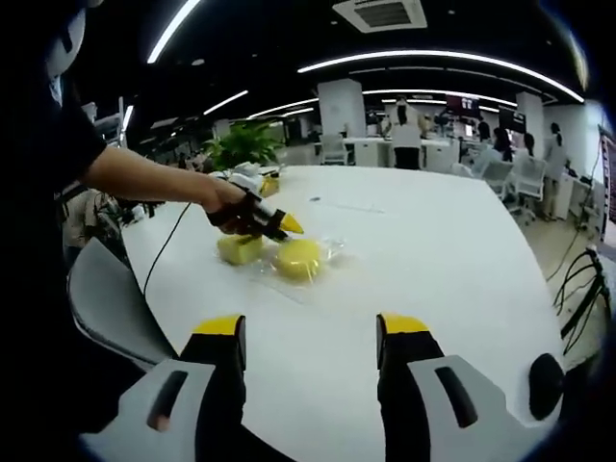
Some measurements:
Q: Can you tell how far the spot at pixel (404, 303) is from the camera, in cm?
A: 26.3 cm
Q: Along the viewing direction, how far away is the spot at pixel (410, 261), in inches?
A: 13.6 in
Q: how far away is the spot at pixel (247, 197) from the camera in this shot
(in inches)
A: 14.6 in
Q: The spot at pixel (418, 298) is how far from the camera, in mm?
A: 265 mm
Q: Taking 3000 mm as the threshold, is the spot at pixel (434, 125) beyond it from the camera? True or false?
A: true
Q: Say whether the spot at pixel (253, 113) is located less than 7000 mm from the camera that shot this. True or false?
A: true
